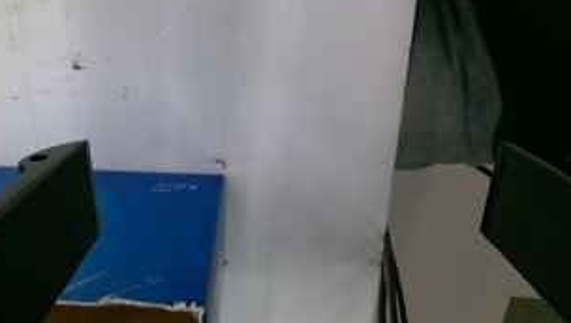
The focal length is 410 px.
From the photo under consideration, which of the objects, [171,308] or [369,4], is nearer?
[171,308]

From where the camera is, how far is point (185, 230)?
0.249 meters

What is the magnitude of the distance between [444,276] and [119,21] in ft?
3.973

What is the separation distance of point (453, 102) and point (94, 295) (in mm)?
352

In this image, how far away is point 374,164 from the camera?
34.6 centimetres

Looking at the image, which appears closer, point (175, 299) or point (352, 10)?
point (175, 299)

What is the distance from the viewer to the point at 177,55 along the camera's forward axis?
0.302 meters

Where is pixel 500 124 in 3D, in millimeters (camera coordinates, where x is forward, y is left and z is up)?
(408, -207, 36)

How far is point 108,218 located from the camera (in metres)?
0.252

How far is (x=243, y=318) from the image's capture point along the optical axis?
1.265ft

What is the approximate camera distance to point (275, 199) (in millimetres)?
348

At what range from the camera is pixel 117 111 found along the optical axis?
0.311m

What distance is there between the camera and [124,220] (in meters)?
0.253

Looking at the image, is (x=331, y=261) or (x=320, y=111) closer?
(x=320, y=111)

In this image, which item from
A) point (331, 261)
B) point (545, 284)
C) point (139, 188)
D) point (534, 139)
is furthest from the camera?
point (534, 139)

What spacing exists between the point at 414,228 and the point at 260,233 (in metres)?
0.917

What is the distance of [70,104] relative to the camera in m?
0.306

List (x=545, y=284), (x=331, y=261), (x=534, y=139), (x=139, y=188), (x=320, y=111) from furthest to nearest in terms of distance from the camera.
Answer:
(x=534, y=139) → (x=331, y=261) → (x=320, y=111) → (x=139, y=188) → (x=545, y=284)

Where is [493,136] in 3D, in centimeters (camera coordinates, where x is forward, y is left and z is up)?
(41.5, -20.3, 2.5)

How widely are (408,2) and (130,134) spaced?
23.7cm

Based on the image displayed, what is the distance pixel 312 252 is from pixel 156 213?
15.8 cm

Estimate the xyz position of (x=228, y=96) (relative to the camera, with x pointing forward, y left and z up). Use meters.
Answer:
(0.316, 0.045, 0.051)

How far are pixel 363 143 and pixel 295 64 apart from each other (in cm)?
8.6
